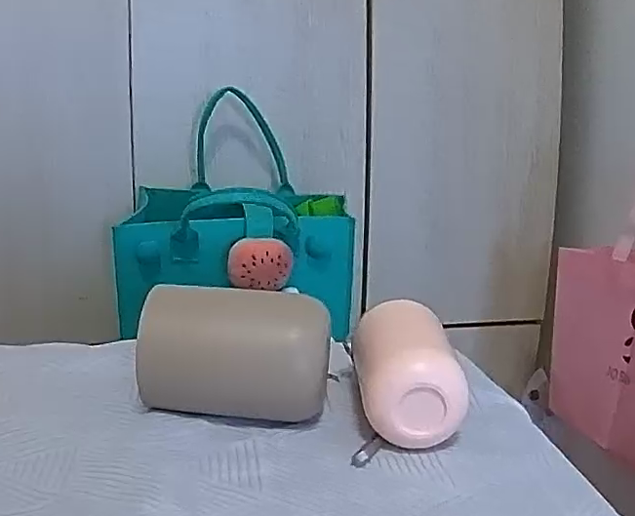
Find the distance between the surface at (x=537, y=39) and the camera. Tell me briefly.
=> It's roughly 114.6cm from the lens.
Let me know the depth of the surface at (x=329, y=74). Tell me briefly.
=> I'd say 106.7cm.
At what distance from the camera does the surface at (x=198, y=64) appear? Tell me briefly.
=> About 101.5cm.
At what distance from the camera does the surface at (x=37, y=335) appear? Tell me briefly.
=> Approximately 102.7cm.
Find the distance between the surface at (x=99, y=271) and the camera. Tell me briefly.
=> 103.6cm or so.
